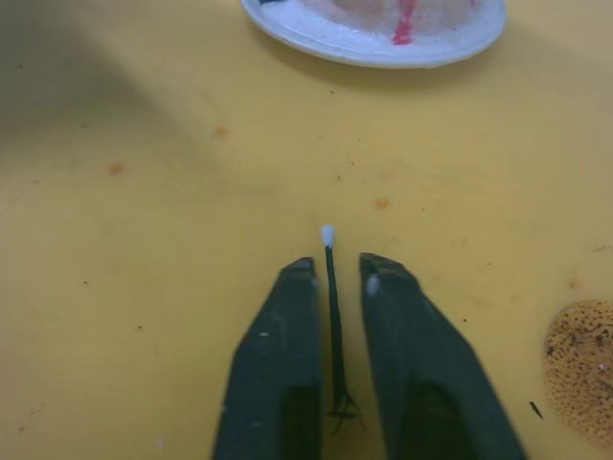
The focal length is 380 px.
**Question:** What's the camera depth reading for the cake plate seen at (383, 43)?
**Answer:** ~143 mm

**Question:** Checking: how far is point (150, 254) from my camera right now?
**Answer:** ~101 mm

**Question:** Which is more close to camera, point (225, 336) or point (357, 202)?
**Answer:** Point (225, 336)

**Question:** The dark match seen at (332, 288) — depth?
**Answer:** ~97 mm

**Question:** Between point (176, 131) and point (256, 23), which is further from where the shot was taken?
**Answer:** Point (256, 23)

**Question:** Tell me the distance between the dark match seen at (332, 288) and the cake plate seen at (383, 43).
**Answer:** ~101 mm

**Question:** Tell me how far it is between point (150, 254) and point (274, 245).
**Answer:** ~33 mm

**Question:** Estimate depth: point (274, 245).
**Answer:** ~104 mm

